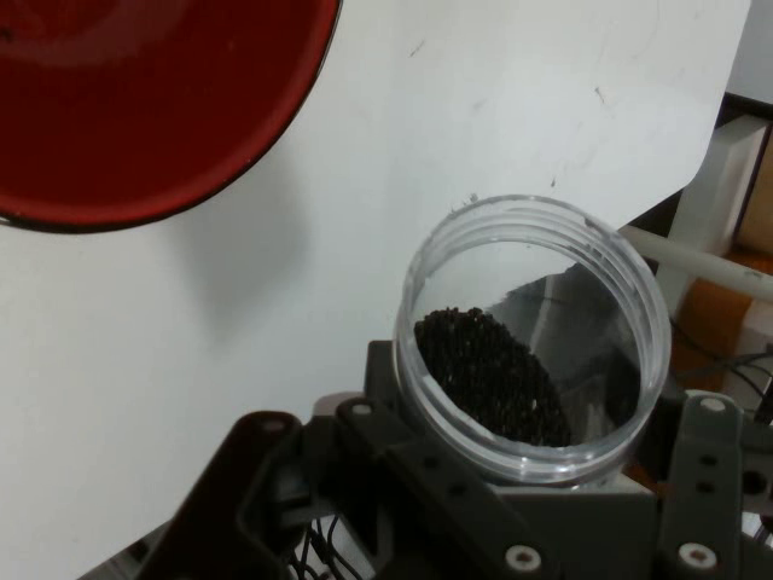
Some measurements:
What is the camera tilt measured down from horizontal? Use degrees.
35
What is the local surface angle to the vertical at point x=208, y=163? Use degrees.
31
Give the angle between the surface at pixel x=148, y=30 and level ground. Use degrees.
39
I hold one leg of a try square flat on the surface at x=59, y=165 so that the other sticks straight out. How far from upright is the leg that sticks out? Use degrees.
66
